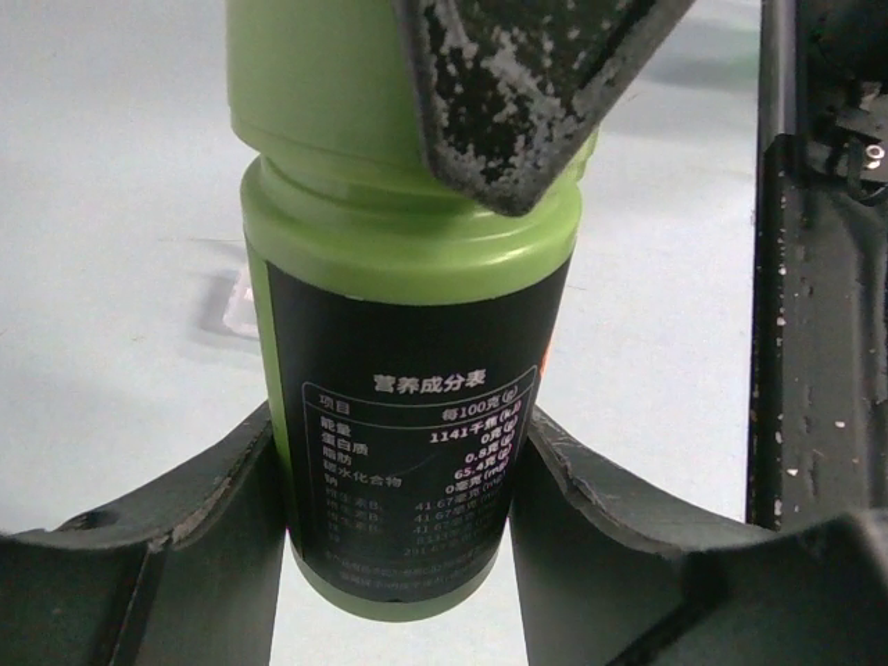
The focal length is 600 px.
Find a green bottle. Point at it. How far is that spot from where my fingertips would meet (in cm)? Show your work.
Where the fingertips would meet: at (405, 410), depth ≈ 14.9 cm
Green bottle: at (410, 283), depth ≈ 7.3 cm
Forward = object depth - fingertip depth = 7.3 - 14.9 = -7.6 cm
Right of the fingertips ≈ 0.1 cm
Down from the fingertips ≈ -2.5 cm
Total distance = √(forward² + right² + down²) = √((-7.6)² + 0.1² + (-2.5)²) = 8.0 cm
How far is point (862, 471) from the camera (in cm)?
30.3
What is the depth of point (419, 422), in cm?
8.8
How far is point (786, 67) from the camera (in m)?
0.395
